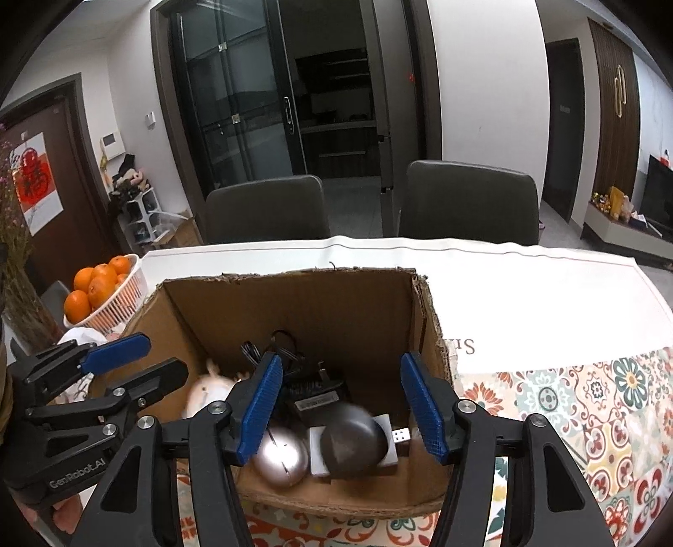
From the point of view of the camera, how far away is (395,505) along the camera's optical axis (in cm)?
15.6

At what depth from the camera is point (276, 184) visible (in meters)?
0.567

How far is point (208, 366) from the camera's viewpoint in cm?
25.8

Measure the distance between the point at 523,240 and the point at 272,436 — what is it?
0.677m

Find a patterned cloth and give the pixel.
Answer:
[589,412]

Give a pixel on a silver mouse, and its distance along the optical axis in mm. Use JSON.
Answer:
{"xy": [281, 461], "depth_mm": 180}

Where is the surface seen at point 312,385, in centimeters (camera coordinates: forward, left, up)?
(20.9, 2.4, -8.1)

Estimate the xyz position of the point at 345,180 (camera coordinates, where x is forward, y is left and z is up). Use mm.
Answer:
(3093, -66, 1386)

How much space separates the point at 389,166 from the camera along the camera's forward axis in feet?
4.496

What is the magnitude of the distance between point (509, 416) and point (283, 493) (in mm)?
235

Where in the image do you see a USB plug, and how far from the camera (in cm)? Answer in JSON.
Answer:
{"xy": [401, 435], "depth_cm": 19.1}

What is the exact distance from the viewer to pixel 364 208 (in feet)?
7.637

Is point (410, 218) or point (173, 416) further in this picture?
point (410, 218)

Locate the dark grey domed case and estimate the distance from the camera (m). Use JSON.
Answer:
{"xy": [352, 446], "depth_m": 0.156}

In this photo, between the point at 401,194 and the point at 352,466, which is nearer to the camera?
the point at 352,466

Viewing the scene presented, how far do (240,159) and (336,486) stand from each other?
162.4 cm

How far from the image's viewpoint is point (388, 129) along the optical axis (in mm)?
1218

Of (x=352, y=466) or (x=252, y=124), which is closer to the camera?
(x=352, y=466)

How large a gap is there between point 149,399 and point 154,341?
0.118 metres

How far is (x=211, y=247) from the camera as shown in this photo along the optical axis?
0.585 metres

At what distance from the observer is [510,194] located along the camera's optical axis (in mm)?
518
